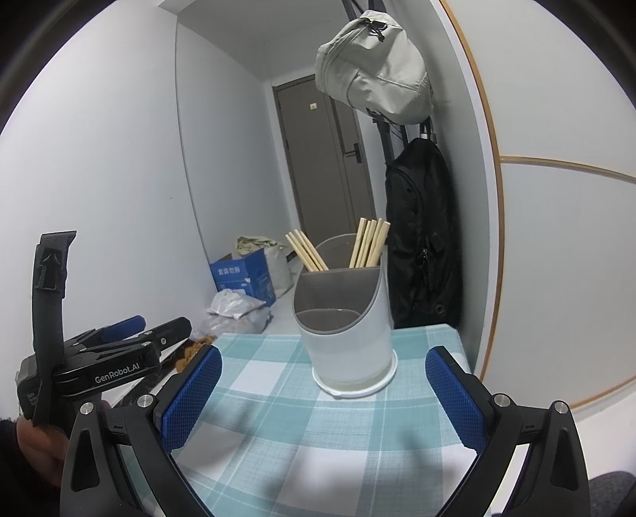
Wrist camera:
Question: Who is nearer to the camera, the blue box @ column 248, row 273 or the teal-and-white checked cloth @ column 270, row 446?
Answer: the teal-and-white checked cloth

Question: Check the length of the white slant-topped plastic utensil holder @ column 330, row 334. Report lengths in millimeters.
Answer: about 207 millimeters

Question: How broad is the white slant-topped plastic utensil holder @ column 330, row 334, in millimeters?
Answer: about 101 millimeters

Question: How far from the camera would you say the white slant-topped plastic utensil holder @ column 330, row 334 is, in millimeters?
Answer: about 243 millimeters

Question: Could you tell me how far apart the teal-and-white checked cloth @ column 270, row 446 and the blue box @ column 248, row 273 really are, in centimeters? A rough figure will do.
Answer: about 125 centimeters

